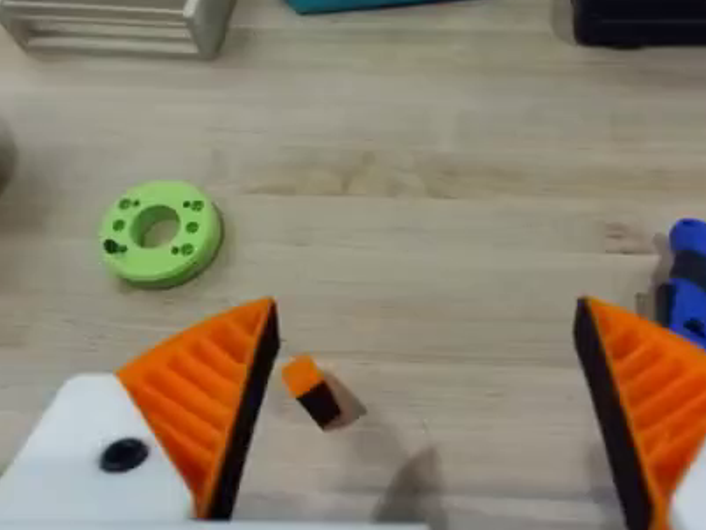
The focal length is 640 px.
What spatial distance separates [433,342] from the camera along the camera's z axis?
46.1cm

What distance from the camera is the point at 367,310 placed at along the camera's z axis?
47.8cm

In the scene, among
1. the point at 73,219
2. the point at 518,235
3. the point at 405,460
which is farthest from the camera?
the point at 73,219

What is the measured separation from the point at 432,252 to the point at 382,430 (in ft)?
0.461

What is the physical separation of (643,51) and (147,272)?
457mm

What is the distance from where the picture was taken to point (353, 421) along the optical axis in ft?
1.456

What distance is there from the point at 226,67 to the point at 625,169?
14.28 inches

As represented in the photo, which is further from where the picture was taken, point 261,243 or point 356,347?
point 261,243

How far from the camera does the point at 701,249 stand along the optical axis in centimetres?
42.8

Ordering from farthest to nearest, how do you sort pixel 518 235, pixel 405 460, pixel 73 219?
1. pixel 73 219
2. pixel 518 235
3. pixel 405 460

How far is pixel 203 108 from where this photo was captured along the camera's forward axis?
0.584 m

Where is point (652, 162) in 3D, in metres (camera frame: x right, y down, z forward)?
(0.243, -0.083, 0.503)

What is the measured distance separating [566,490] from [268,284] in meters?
0.259

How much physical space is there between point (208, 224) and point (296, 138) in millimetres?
112

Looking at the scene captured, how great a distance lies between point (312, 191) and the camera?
0.531m

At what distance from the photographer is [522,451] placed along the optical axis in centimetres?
41.9

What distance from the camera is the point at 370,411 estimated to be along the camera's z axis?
445 millimetres

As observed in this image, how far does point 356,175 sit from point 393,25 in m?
0.168

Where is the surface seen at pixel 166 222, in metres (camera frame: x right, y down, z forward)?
(-0.147, -0.034, 0.531)

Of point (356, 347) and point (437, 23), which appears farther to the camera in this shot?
point (437, 23)

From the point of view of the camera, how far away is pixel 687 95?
52.7 cm

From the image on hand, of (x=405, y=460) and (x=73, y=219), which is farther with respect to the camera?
(x=73, y=219)

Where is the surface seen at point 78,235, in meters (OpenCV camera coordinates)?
(-0.218, -0.024, 0.539)
